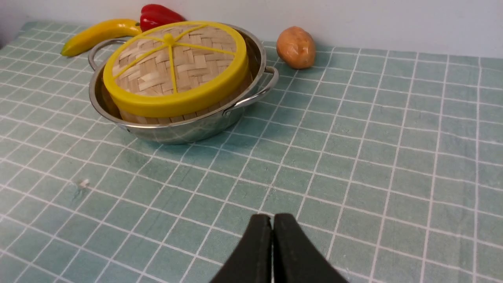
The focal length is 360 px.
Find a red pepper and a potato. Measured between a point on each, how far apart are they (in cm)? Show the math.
Red pepper: at (158, 16), depth: about 73.1 cm
Potato: at (296, 47), depth: about 60.7 cm
Gap in the image plane: about 28.7 cm
Depth gap = 73.1 - 60.7 = 12.4 cm
Total distance = sqrt(gap in the image plane^2 + depth gap^2) = sqrt(28.7^2 + 12.4^2) = 31.3 cm
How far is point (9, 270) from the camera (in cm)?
44.6
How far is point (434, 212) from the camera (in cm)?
41.4
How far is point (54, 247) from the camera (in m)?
0.46
